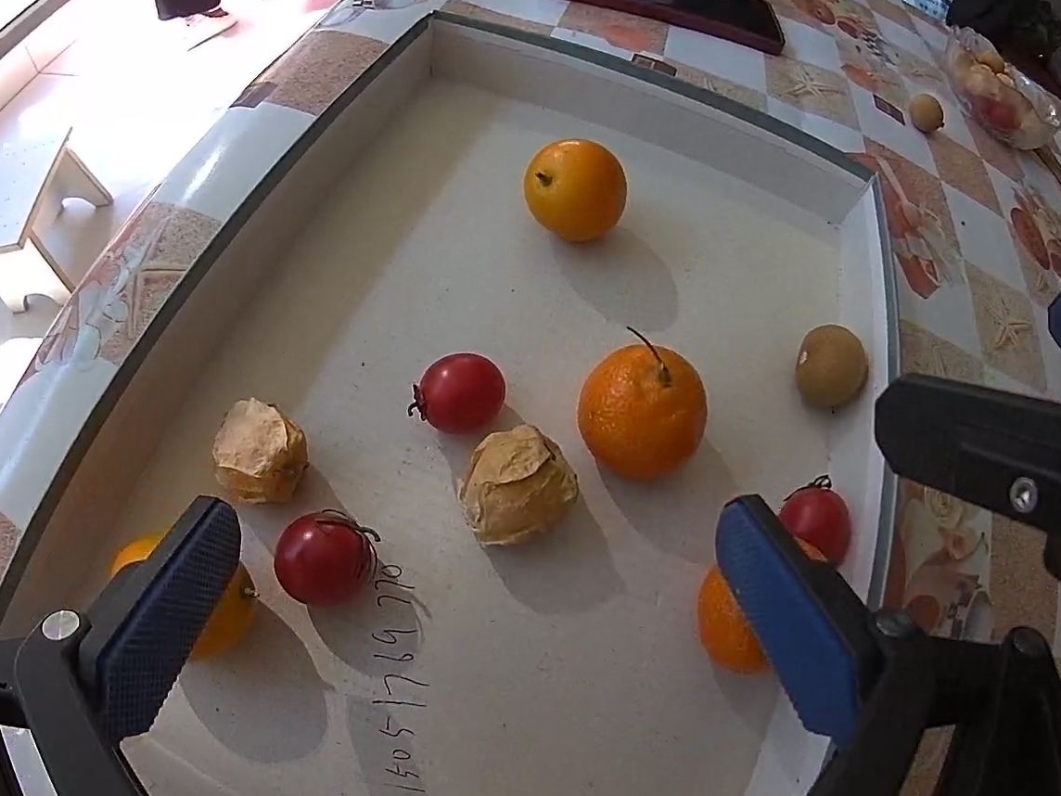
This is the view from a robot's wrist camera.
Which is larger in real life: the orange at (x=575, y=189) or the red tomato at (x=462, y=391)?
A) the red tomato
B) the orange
B
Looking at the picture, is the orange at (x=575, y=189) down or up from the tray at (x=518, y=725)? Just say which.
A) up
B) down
A
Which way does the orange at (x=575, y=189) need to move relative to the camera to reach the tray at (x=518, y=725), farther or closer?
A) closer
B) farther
A
